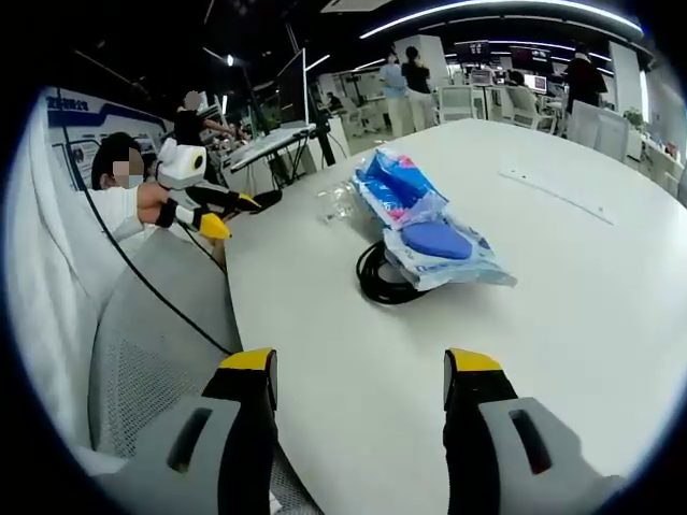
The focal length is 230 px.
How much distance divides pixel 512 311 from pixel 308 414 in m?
0.229

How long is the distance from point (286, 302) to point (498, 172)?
1.638 ft

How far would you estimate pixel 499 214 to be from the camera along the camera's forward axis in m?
0.297

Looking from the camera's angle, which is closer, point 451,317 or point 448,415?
point 448,415

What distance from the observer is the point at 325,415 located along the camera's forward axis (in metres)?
0.171

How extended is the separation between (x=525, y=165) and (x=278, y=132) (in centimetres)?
78.9

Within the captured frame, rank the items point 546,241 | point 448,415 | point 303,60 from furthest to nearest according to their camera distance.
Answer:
1. point 303,60
2. point 546,241
3. point 448,415

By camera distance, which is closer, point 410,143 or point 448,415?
point 448,415

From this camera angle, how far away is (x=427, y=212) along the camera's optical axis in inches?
11.29

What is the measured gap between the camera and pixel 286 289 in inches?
12.32

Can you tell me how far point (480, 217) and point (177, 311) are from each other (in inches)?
17.94

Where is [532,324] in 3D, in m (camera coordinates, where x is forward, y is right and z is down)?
(0.164, 0.191, 0.071)

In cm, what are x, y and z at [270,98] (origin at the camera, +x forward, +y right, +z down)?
(394.6, -168.4, -350.3)

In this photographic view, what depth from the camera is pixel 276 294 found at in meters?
0.313

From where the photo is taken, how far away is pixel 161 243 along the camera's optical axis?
0.938 ft

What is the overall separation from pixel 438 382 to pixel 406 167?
0.302 metres

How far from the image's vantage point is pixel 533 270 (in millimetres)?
206

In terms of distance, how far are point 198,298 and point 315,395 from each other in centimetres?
22.9

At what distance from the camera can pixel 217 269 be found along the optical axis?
0.402 m

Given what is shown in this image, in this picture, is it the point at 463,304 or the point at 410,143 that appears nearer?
the point at 463,304

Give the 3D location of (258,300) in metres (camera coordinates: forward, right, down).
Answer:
(0.312, -0.124, 0.063)

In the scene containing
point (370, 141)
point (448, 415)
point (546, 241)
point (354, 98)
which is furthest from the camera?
point (354, 98)

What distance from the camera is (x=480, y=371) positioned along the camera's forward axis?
0.072 metres
